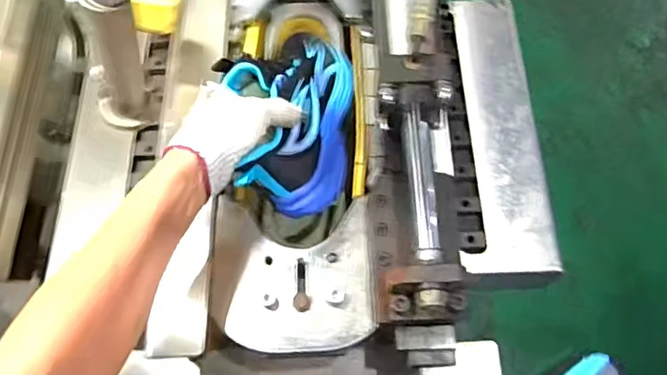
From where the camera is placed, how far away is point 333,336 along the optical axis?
1.655 feet

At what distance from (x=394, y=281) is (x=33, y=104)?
0.44 m

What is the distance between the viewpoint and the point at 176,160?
1.442 ft

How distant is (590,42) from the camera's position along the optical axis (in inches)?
73.55

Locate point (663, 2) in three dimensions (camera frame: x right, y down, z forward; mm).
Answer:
(1115, -626, 1804)

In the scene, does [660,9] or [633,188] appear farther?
[660,9]

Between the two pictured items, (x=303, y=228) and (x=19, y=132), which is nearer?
(x=19, y=132)

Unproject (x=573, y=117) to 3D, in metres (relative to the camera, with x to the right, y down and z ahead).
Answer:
(0.774, -0.225, 1.719)

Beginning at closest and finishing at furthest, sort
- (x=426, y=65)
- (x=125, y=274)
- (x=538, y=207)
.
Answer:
1. (x=125, y=274)
2. (x=426, y=65)
3. (x=538, y=207)

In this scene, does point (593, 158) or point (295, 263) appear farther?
point (593, 158)

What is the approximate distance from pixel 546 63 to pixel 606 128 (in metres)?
0.49

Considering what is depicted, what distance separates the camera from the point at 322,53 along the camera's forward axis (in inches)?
25.10

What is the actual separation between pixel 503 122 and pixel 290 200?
26.8 cm

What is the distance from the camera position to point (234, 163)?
48.1cm

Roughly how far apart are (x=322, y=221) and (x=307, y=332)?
18.0cm

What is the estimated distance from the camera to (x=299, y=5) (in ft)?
2.32

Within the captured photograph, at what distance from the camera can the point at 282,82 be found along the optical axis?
56.1 cm

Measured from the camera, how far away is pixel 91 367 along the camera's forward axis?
0.35m

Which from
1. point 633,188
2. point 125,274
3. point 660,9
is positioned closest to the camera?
point 125,274

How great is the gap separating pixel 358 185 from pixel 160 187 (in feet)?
0.75

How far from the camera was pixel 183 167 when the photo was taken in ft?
1.43

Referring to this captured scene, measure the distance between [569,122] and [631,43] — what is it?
1.197ft

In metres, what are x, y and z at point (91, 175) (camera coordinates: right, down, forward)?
(-0.270, -0.014, 0.596)
